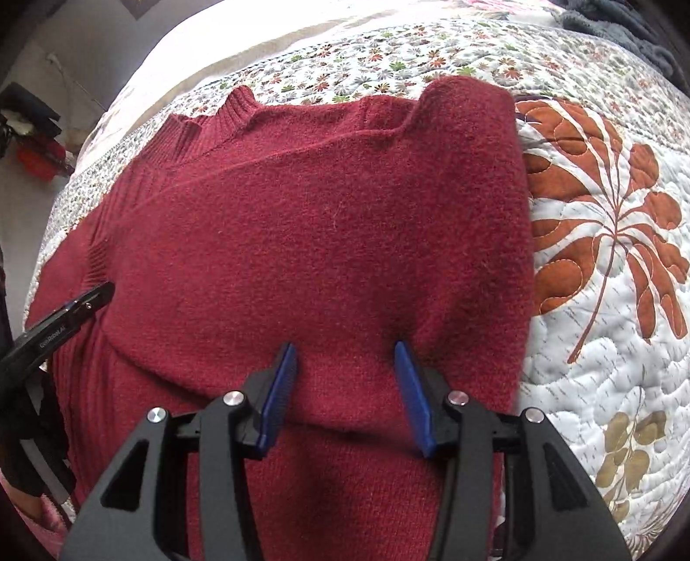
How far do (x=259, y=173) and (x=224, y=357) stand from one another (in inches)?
4.32

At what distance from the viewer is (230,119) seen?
0.188 metres

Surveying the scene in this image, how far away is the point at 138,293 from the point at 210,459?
157 mm

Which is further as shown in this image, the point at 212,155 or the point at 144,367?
the point at 212,155

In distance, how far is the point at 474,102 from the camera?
9.8cm

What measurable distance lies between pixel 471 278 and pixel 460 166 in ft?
0.167

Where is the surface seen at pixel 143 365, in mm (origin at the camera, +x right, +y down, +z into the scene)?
(-129, 54, 130)

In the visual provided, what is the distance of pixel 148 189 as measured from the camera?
196 millimetres

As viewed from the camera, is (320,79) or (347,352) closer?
(347,352)

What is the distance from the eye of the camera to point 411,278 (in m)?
0.113

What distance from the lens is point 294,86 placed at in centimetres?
19.6

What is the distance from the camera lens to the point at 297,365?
0.113 m

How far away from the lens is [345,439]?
10.2cm

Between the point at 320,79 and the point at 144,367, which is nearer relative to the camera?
the point at 144,367

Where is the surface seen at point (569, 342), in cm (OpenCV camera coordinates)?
(8.8, 2.4, 7.5)

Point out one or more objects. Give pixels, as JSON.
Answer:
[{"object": "bed", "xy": [607, 258]}]

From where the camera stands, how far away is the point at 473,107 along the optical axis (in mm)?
99
